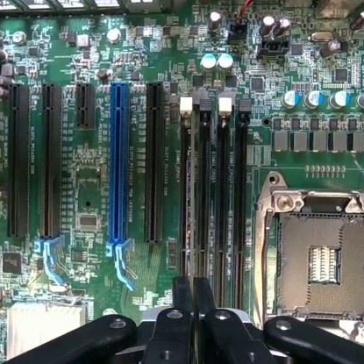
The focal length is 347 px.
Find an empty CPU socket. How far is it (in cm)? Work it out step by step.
Pixel: (322, 259)
Edges: (323, 315), (326, 214)
Size in the image = sqrt((326 - 323)^2 + (315 - 214)^2) = 101 px
True size ≈ 5.7 cm
Depth = focal length * true size / size in the image = 347 * 5.7 / 101 = 19.6 cm
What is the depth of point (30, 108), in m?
0.209
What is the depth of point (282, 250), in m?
0.194
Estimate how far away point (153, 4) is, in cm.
19.2
